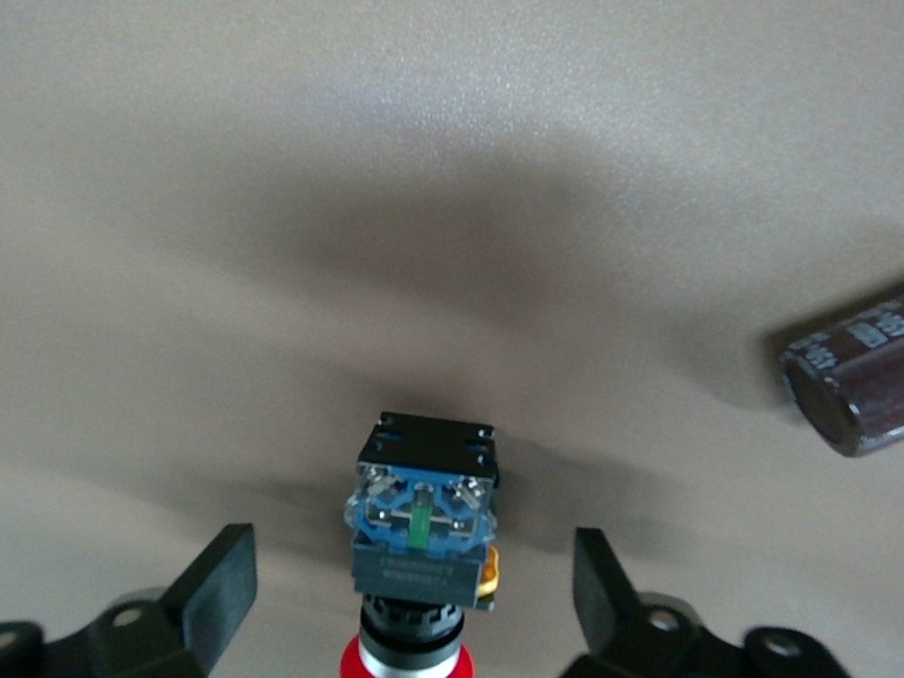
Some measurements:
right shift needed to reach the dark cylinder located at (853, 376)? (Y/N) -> Y
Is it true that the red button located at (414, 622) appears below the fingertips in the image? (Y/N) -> Y
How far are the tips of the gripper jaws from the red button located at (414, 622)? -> approx 1.0 in
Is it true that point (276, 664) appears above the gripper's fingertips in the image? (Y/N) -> N
